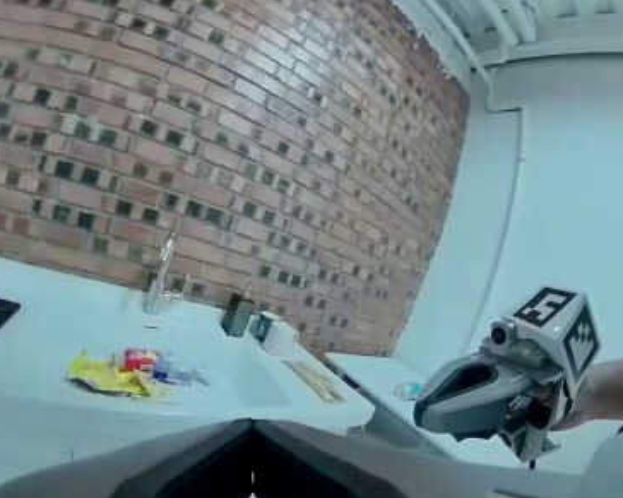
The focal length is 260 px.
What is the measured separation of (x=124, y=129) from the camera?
58.8 centimetres

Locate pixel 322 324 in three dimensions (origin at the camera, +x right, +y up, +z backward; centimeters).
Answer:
(5.5, -32.7, -110.7)

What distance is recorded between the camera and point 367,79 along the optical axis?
1.06 meters

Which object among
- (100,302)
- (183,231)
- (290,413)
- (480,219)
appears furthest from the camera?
(480,219)

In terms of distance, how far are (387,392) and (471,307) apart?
2.364ft

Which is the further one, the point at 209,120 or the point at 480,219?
the point at 480,219

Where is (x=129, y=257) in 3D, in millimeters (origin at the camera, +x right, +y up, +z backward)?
(-526, -8, -637)

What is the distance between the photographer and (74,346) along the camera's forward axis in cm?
39.1

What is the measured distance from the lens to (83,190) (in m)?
0.54

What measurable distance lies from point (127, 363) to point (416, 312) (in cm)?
145.6

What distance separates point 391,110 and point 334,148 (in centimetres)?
40.5

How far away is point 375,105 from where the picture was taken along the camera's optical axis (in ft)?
3.63

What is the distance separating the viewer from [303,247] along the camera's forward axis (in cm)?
99.0

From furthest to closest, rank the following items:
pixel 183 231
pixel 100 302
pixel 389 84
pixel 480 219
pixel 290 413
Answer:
1. pixel 480 219
2. pixel 389 84
3. pixel 183 231
4. pixel 100 302
5. pixel 290 413

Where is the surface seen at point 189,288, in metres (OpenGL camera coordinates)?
(-0.389, -0.119, -0.756)

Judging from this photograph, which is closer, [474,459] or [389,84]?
[474,459]

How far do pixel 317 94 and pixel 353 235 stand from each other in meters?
0.57

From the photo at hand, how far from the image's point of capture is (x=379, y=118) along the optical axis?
3.696 feet

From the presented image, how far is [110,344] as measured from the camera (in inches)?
18.80

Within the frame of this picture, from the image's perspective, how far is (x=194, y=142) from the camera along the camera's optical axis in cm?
71.0

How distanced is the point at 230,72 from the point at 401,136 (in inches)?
32.22

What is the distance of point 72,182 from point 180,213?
0.32 meters

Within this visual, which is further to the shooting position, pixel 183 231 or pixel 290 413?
pixel 183 231
